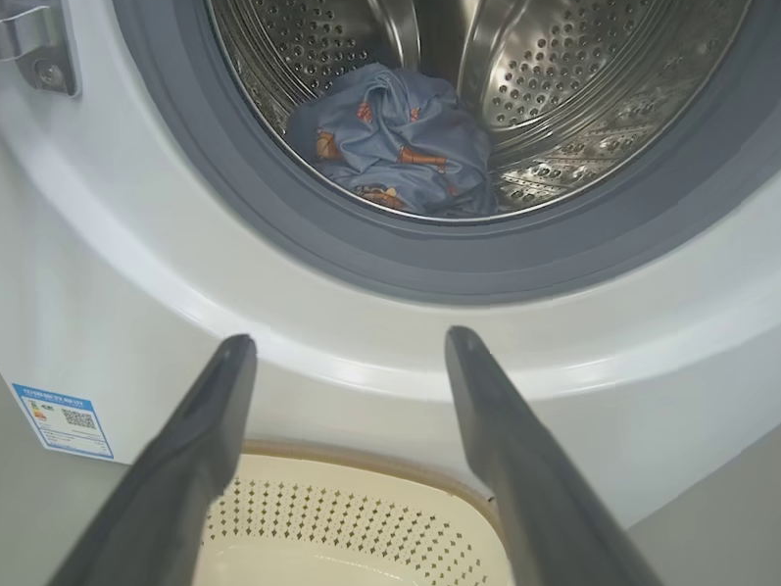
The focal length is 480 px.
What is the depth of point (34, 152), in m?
0.244
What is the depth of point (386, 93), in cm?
36.2
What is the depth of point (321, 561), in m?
0.443
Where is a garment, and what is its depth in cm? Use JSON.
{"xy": [388, 136], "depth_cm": 37.6}
